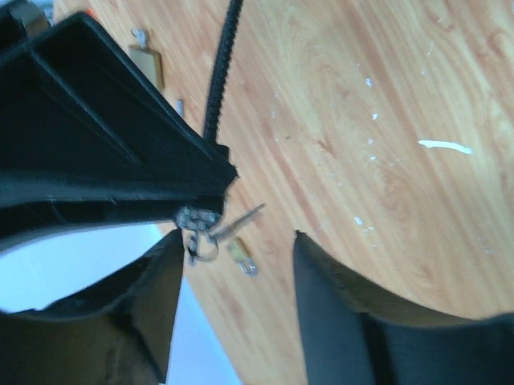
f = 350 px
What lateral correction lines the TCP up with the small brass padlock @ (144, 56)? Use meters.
left by 0.131 meters
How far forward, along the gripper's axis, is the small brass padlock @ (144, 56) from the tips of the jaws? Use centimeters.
roughly 35.9 centimeters
